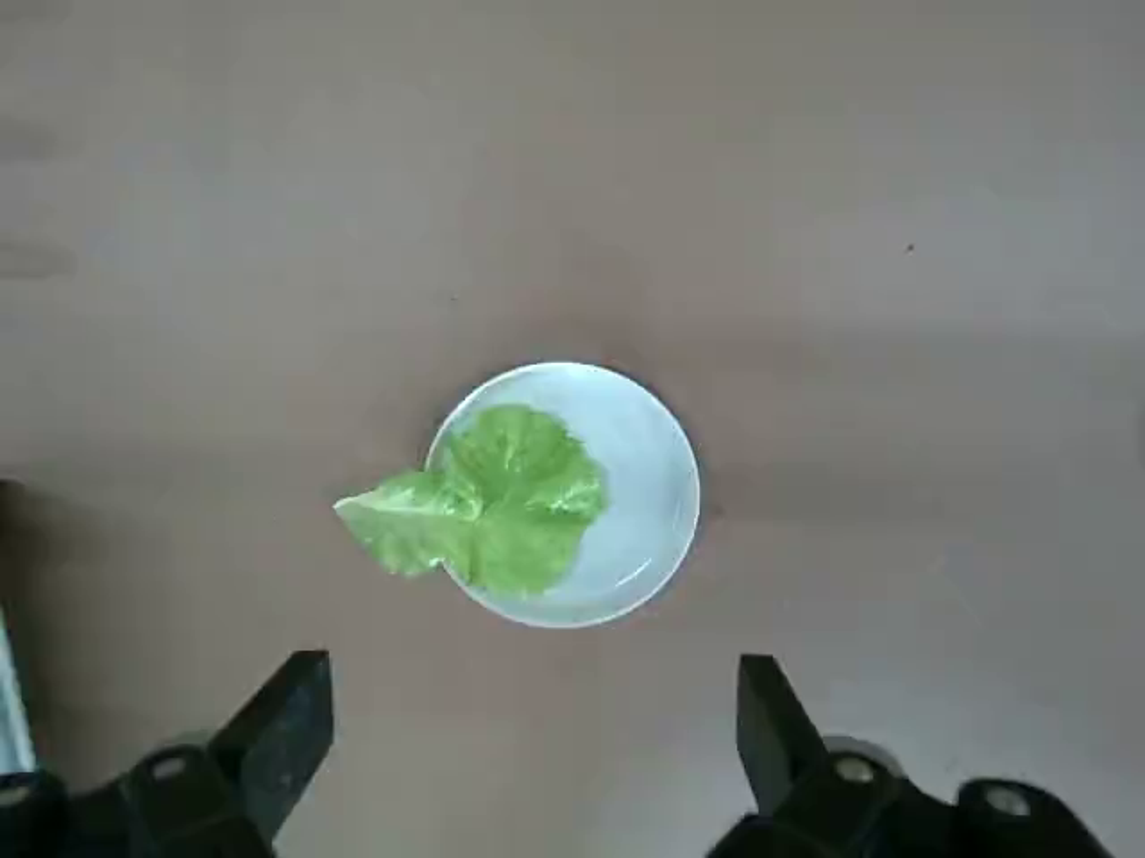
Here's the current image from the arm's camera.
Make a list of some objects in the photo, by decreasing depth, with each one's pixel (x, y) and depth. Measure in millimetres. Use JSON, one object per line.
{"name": "white plate", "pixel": [646, 528], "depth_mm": 481}
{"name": "green lettuce leaf", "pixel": [507, 503], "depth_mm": 464}

